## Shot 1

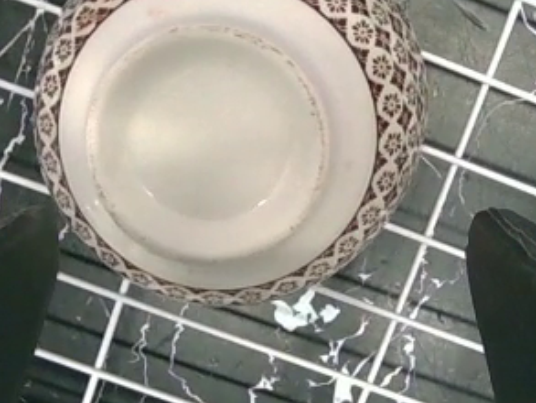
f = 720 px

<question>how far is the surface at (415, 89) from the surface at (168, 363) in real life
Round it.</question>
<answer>16 cm</answer>
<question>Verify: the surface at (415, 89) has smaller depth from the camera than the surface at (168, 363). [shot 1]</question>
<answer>yes</answer>
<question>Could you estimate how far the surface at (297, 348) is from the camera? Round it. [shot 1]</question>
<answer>28 cm</answer>
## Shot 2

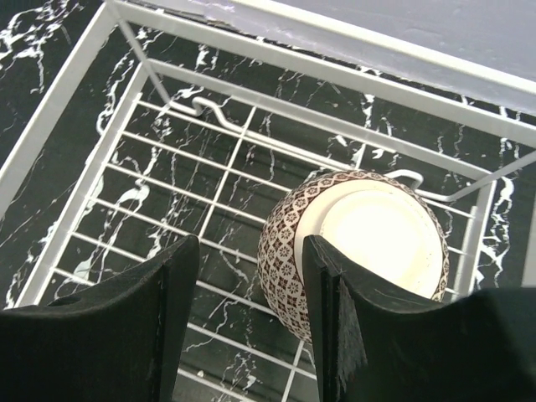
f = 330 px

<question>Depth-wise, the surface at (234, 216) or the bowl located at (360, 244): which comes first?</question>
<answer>the bowl located at (360, 244)</answer>
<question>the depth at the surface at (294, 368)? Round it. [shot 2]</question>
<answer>23 cm</answer>
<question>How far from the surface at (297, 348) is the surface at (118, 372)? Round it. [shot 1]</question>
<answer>7 cm</answer>
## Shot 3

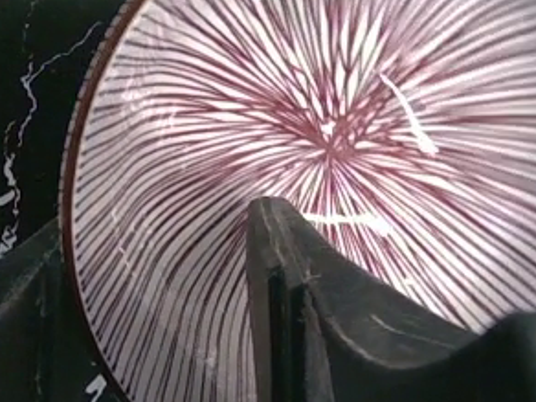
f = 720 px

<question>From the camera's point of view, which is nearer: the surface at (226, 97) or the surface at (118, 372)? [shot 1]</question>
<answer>the surface at (226, 97)</answer>
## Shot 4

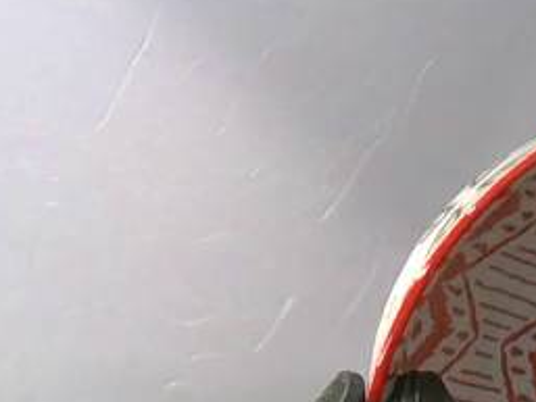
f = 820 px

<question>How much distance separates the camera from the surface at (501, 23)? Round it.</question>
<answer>69 cm</answer>
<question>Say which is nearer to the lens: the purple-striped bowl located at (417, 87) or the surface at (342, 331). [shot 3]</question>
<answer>the surface at (342, 331)</answer>
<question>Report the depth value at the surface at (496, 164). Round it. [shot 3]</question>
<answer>15 cm</answer>
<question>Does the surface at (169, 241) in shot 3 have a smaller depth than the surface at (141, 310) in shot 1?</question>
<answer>yes</answer>
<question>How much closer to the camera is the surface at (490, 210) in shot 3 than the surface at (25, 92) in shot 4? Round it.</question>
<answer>50 cm</answer>
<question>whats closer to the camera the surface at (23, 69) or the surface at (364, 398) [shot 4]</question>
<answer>the surface at (364, 398)</answer>
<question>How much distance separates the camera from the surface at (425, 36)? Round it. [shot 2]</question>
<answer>26 cm</answer>
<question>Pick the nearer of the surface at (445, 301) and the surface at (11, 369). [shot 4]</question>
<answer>the surface at (445, 301)</answer>
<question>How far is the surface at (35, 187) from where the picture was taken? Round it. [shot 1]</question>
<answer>27 cm</answer>
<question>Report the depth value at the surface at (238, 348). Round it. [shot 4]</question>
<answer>72 cm</answer>
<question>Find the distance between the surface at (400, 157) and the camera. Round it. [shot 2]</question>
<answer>28 cm</answer>
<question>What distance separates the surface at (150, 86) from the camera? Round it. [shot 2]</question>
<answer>30 cm</answer>
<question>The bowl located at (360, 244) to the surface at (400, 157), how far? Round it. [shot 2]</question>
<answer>16 cm</answer>
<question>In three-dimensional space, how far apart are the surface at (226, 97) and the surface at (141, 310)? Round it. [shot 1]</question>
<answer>15 cm</answer>
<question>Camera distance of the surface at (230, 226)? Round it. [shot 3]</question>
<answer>15 cm</answer>
